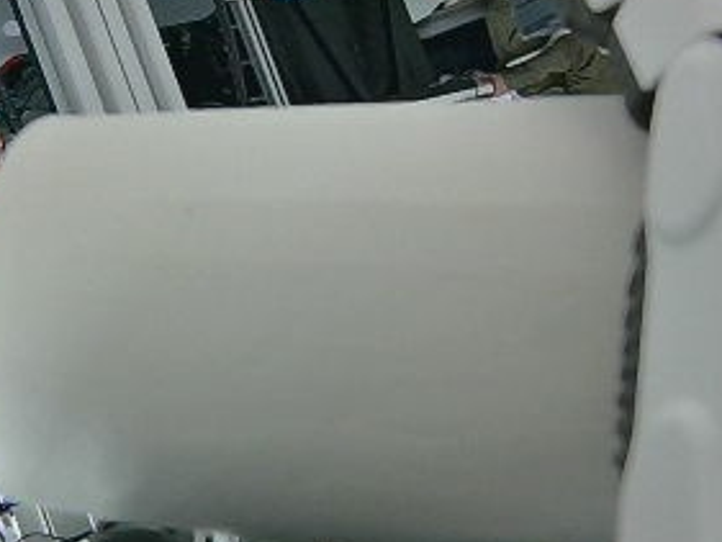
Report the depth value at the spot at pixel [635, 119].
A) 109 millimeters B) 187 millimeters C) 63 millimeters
A) 109 millimeters
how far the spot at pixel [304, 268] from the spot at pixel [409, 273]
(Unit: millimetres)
10 millimeters
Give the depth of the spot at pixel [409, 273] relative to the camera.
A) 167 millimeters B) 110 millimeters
B) 110 millimeters
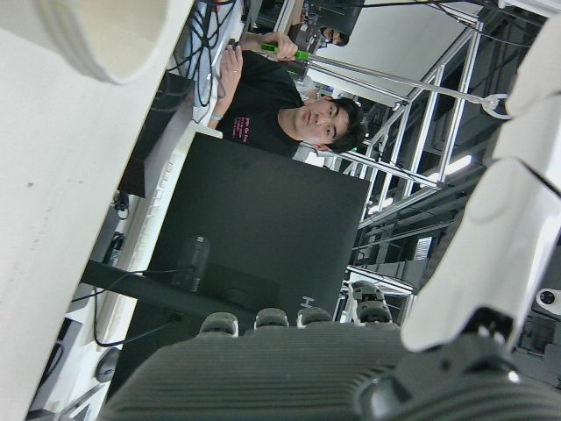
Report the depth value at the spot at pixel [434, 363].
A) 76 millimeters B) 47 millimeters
A) 76 millimeters
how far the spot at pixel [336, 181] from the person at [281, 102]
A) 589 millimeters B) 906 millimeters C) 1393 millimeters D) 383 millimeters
B) 906 millimeters
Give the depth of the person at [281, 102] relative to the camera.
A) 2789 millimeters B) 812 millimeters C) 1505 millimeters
C) 1505 millimeters
